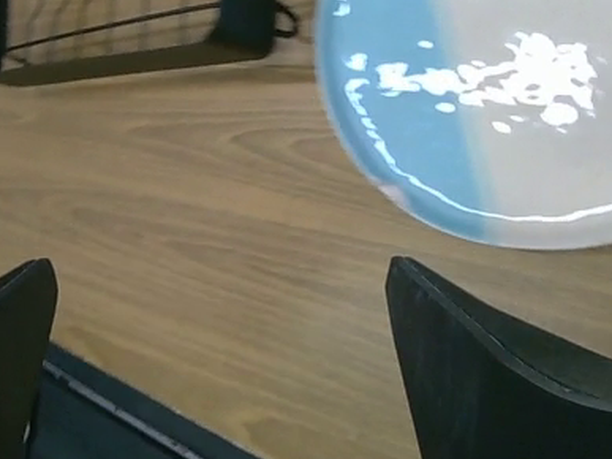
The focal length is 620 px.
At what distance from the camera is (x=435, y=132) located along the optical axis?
0.970 feet

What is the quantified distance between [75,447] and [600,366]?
1.578 feet

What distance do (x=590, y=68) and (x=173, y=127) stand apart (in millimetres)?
251

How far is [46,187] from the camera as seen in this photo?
1.619 feet

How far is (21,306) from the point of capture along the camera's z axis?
0.121 metres

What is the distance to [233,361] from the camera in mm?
386

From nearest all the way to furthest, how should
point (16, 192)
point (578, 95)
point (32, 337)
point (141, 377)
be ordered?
point (32, 337)
point (578, 95)
point (141, 377)
point (16, 192)

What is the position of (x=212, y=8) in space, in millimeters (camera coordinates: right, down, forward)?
(-55, -130, 354)

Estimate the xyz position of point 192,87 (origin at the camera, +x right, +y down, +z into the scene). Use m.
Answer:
(-0.074, -0.092, 0.393)

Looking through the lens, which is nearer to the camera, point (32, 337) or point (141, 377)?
point (32, 337)

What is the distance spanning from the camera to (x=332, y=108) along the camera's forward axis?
31.8cm

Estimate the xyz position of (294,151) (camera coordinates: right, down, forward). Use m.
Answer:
(-0.007, -0.044, 0.350)

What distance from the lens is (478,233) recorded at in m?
0.284

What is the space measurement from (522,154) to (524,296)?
6.3cm

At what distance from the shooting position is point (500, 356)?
0.088 metres

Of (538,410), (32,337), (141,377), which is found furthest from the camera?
(141,377)

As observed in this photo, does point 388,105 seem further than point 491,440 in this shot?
Yes

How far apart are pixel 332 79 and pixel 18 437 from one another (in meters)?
0.243

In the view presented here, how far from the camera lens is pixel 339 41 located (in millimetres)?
320

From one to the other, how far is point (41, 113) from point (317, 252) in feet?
0.956

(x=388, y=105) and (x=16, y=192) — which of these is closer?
(x=388, y=105)

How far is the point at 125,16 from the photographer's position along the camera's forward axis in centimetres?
39.7

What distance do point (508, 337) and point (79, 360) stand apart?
44.4cm
